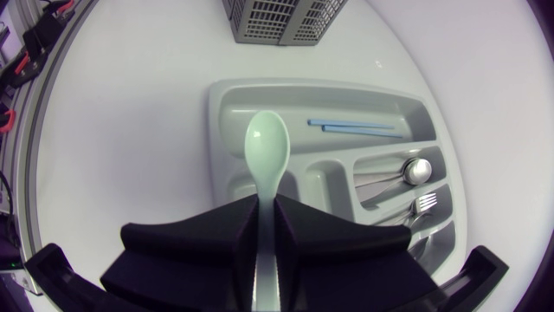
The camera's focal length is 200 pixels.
deeper of the surface at (207, 78) and the surface at (118, 171) = the surface at (207, 78)
the surface at (207, 78) to the surface at (118, 171) straight line = 15 centimeters
the surface at (124, 157) depth estimate = 16 centimeters
viewer distance to the surface at (337, 102) = 24 centimeters
